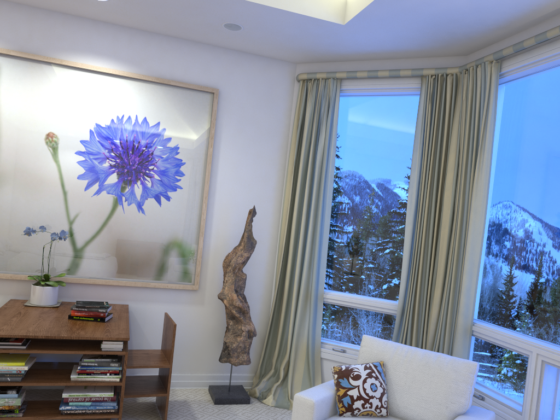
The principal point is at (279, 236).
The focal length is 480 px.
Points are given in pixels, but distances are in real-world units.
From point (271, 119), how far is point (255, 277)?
3.94 ft

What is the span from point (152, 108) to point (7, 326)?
169 centimetres

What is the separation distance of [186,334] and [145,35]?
2.13 metres

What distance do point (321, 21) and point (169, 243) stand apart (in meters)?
1.79

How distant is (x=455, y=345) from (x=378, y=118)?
64.6 inches

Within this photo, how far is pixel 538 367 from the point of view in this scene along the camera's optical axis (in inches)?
95.4

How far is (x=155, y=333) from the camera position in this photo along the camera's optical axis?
137 inches

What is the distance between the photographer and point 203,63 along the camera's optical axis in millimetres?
3471

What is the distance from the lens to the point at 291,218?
3.67m

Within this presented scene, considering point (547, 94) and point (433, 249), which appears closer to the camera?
point (547, 94)

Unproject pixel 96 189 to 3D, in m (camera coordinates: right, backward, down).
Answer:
(-1.25, -3.29, -0.32)

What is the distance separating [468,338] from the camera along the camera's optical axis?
288 cm

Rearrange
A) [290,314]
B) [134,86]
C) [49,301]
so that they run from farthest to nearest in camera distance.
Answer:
1. [290,314]
2. [134,86]
3. [49,301]

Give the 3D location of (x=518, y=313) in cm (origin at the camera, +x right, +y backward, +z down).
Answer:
(131, -266, 42)

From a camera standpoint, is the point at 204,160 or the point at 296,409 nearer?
the point at 296,409

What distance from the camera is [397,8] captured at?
2.61 m

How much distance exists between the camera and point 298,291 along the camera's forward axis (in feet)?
11.7

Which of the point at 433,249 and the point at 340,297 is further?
the point at 340,297

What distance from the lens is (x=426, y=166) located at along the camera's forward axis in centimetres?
324

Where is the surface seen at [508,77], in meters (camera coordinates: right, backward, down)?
(1.34, -2.84, -0.93)

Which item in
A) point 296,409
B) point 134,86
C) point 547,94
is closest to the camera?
point 296,409

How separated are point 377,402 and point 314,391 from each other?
1.06 feet

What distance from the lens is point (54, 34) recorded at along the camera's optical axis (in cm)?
317
